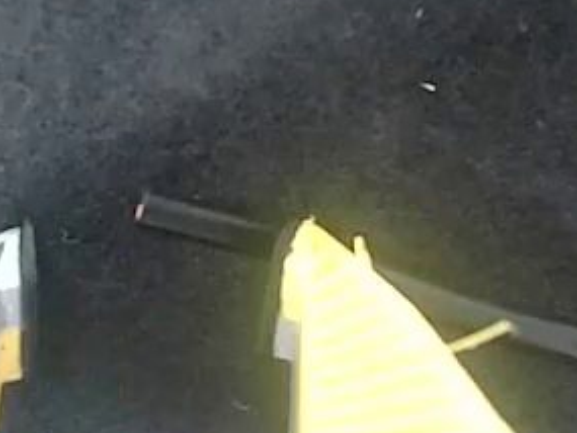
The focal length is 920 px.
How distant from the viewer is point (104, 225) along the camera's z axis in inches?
4.40

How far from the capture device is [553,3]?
0.362 ft

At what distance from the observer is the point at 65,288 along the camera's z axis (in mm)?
114

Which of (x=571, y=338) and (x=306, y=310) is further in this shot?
(x=571, y=338)

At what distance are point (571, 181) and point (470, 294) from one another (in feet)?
0.060

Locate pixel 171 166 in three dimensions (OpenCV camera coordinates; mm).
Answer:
(-14, -6, 111)

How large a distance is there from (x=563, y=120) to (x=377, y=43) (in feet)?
0.079

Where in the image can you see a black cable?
(189, 221)

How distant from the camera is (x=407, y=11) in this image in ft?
0.355

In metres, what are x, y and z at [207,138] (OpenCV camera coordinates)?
(-0.009, -0.009, 0.110)

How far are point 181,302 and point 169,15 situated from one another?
36 millimetres

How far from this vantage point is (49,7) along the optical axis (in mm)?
102

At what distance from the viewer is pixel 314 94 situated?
110 millimetres

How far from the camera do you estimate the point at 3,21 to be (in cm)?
10.2

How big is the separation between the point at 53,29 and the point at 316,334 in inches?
1.78

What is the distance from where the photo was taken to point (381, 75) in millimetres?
110

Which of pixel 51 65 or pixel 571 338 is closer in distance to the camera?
pixel 51 65
